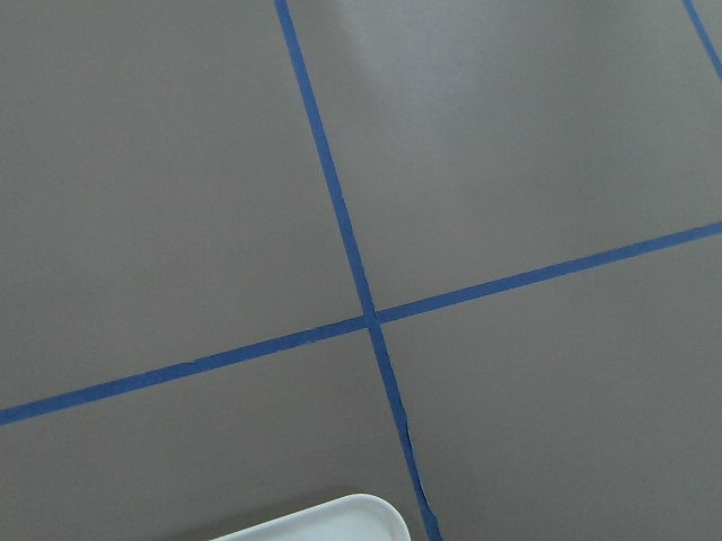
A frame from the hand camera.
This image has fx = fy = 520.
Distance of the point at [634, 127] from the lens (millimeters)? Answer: 470 millimeters
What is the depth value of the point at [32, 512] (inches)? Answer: 13.1 inches
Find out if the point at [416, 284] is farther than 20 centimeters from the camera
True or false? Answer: true
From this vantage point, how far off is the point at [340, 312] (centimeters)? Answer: 39.3 centimeters
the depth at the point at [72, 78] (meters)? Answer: 0.408 meters
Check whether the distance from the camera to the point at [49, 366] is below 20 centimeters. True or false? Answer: false
